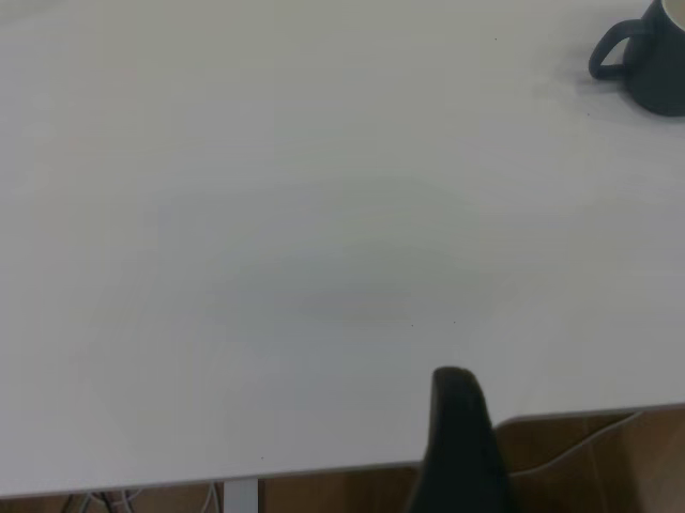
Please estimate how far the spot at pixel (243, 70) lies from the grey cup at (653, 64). 34.7 cm
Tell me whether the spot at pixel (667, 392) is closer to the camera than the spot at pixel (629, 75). Yes
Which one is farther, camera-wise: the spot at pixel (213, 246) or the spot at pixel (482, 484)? The spot at pixel (213, 246)
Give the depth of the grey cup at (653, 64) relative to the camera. 52.5 cm
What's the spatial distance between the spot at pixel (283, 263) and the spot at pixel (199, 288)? 6.7 cm
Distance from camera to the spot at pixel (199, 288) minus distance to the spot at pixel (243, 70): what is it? -9.1 cm
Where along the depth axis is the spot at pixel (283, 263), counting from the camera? 51.9 cm
